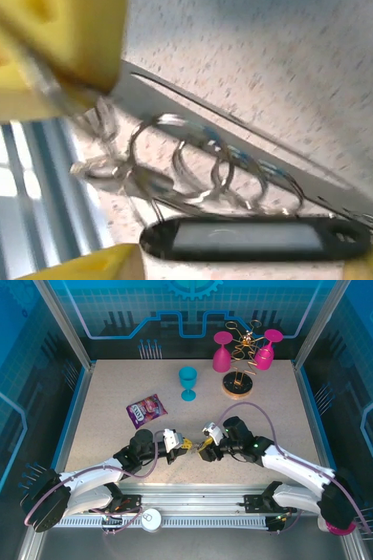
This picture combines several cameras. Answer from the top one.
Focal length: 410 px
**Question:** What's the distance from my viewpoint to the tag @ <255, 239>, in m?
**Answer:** 0.077 m from the camera.

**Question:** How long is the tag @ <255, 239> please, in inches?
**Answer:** About 1.8 in.

